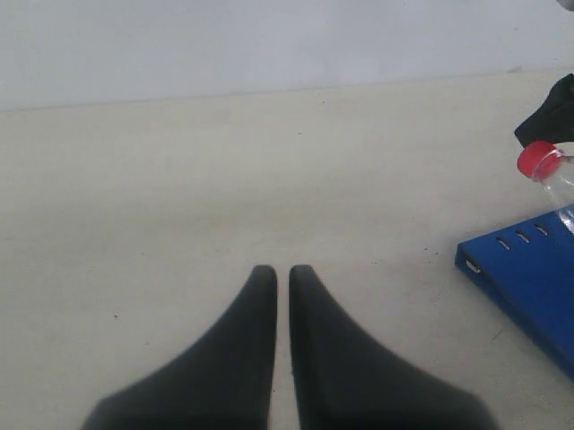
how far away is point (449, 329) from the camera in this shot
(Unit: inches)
12.0
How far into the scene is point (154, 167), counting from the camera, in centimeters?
50.0
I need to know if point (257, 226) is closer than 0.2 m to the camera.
No
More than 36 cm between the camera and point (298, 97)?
Yes
